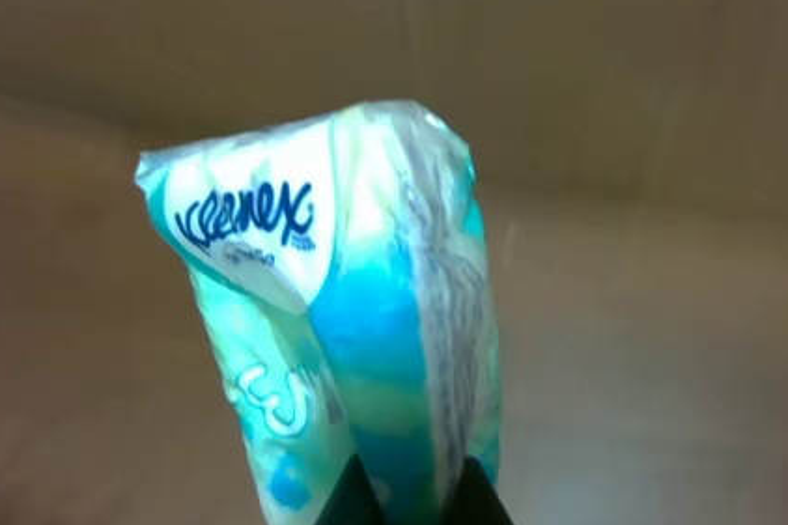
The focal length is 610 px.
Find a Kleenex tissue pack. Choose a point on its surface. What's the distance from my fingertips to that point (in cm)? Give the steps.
Where the fingertips would meet: pixel (432, 487), depth ≈ 9.5 cm
Kleenex tissue pack: pixel (316, 212), depth ≈ 7.2 cm
Forward = object depth - fingertip depth = 7.2 - 9.5 = -2.3 cm
Right of the fingertips ≈ -1.4 cm
Down from the fingertips ≈ -4.1 cm
Distance = √(forward² + right² + down²) = √((-2.3)² + (-1.4)² + (-4.1)²) = 4.9 cm
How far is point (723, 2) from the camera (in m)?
0.267
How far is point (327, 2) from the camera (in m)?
0.318
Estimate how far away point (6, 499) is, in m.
0.357
